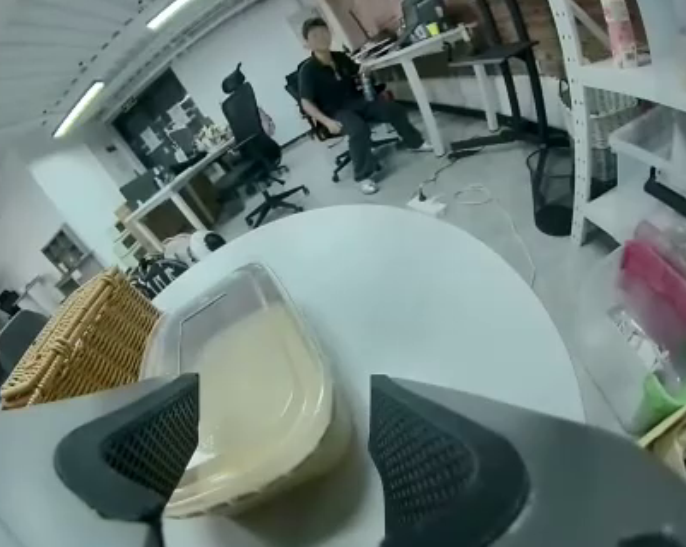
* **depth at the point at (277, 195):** 211 centimetres
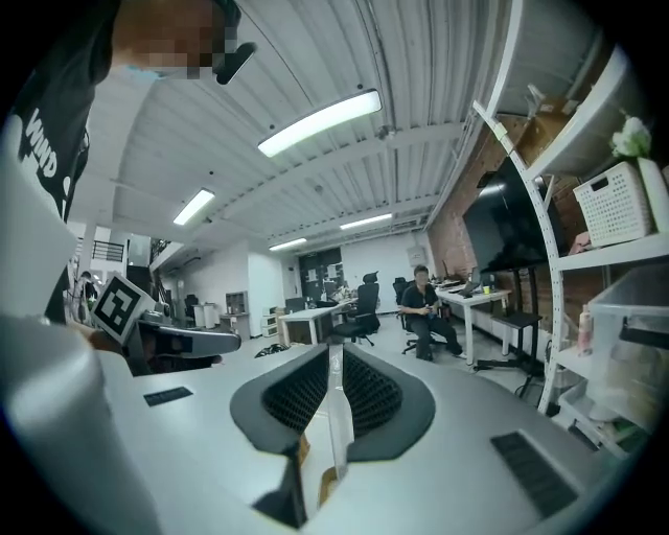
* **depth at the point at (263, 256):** 450 centimetres
